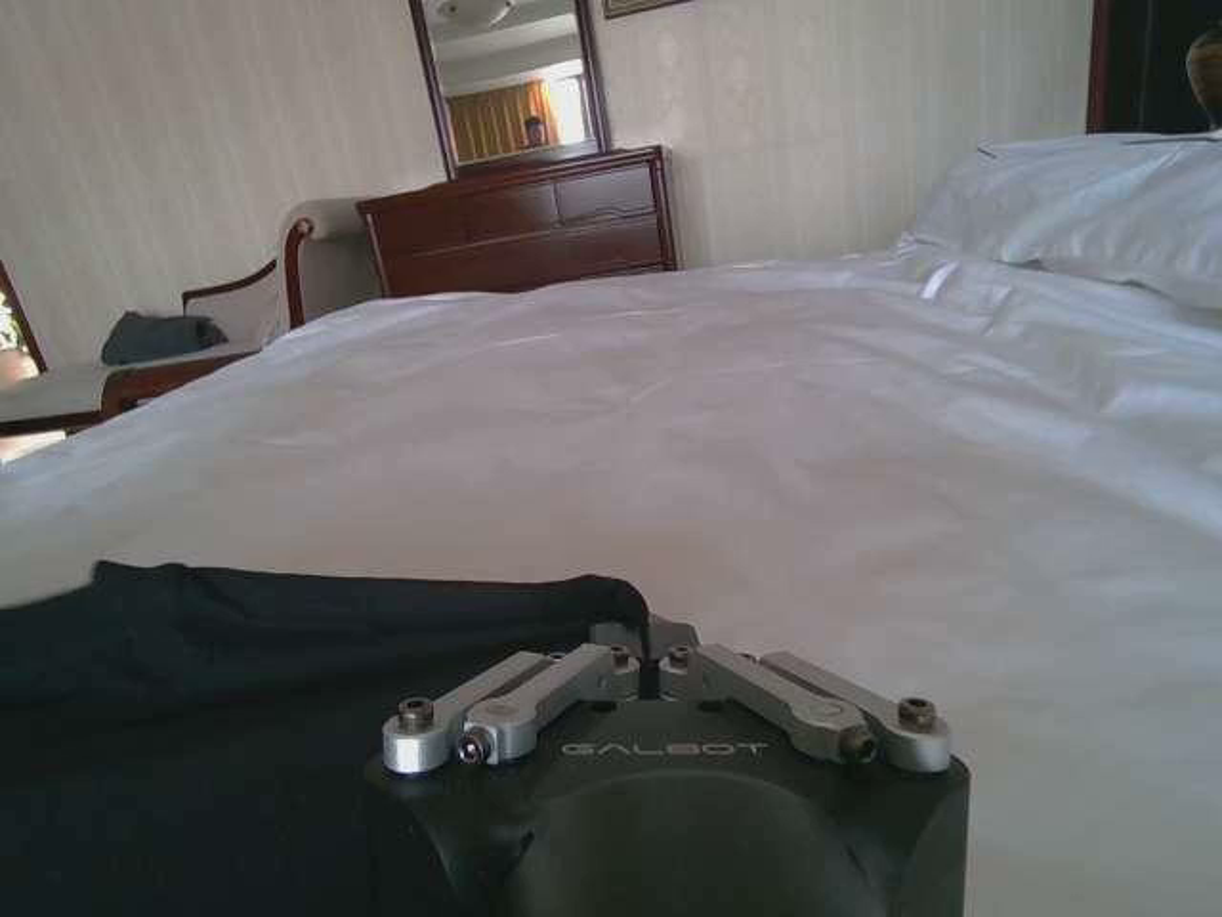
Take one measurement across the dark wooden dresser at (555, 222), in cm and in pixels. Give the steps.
Actual span ≈ 109.4 cm
Opposite edges: (372, 247), (667, 207)
Span in the image = √((667 − 372)² + (247 − 207)²) = 298 px
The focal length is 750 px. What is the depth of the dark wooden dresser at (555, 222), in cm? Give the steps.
Distance from the camera = focal length × actual span ÷ span in the image = 750 × 109.4 ÷ 298 = 275.3 cm
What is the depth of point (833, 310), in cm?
65.4
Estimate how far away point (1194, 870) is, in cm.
15.7
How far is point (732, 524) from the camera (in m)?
0.33
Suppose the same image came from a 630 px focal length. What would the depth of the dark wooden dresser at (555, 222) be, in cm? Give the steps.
Distance from the camera = focal length × actual span ÷ span in the image = 630 × 109.4 ÷ 298 = 231.3 cm
